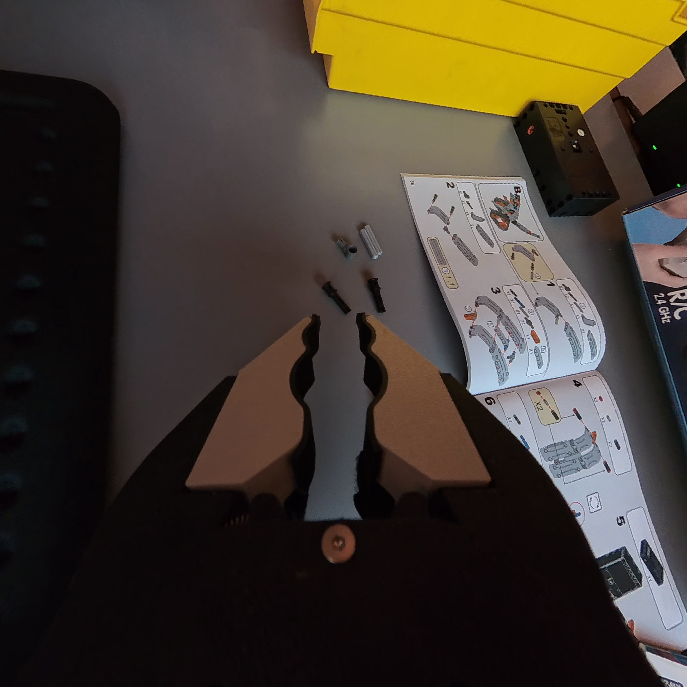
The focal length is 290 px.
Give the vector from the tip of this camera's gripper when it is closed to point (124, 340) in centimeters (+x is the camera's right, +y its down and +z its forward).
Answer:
(-11.6, 1.2, 0.2)

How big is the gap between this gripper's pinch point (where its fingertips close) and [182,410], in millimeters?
97

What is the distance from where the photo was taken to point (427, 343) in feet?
0.66

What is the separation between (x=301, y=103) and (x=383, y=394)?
25.2 cm

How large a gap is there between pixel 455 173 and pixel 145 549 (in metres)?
0.30

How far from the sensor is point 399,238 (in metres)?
0.22

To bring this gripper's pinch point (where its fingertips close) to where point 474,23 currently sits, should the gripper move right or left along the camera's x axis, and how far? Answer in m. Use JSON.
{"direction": "right", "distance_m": 0.093}

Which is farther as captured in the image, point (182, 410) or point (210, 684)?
point (182, 410)

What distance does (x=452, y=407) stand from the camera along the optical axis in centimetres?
8.3

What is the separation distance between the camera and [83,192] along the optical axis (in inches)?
6.03

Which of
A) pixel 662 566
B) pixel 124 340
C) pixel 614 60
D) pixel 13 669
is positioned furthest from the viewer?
pixel 614 60

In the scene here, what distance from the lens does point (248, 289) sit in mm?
179

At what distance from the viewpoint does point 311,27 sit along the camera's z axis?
205 millimetres

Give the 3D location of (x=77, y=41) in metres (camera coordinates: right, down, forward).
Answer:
(-0.178, -0.202, 0.193)

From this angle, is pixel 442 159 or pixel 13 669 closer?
pixel 13 669

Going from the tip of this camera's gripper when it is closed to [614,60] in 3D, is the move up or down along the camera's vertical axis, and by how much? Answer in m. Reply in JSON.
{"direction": "up", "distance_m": 0.224}

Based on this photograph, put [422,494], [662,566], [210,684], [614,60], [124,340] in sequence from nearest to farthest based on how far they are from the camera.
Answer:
[210,684]
[422,494]
[124,340]
[662,566]
[614,60]

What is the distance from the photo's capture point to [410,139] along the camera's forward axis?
0.25 m

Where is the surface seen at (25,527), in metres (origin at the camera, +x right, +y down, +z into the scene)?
(-0.123, 0.071, 0.111)

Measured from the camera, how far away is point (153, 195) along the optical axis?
7.05 inches

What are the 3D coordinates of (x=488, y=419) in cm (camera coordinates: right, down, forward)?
(4.0, 2.1, 7.9)

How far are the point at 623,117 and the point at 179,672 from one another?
56.1 cm

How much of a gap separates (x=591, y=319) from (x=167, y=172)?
31.6 centimetres

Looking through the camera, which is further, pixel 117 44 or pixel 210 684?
pixel 117 44

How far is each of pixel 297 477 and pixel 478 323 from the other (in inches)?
6.58

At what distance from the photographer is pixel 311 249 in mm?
197

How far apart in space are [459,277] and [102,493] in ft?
0.79
